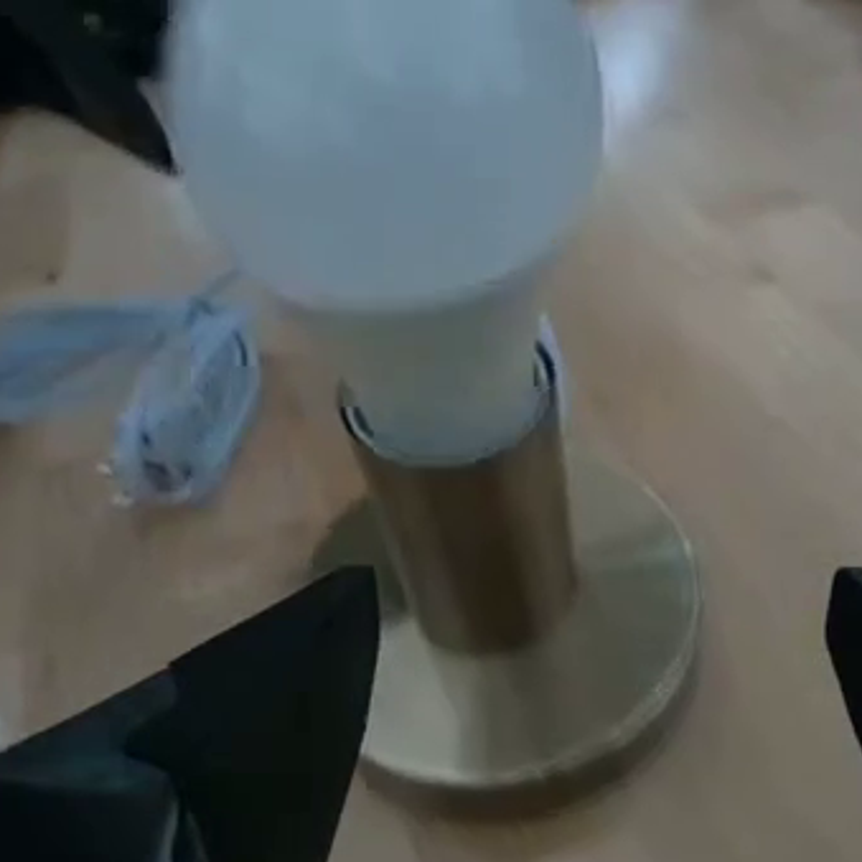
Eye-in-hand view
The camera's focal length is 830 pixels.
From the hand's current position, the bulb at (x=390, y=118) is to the left.
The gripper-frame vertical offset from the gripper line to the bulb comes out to 6 cm up.
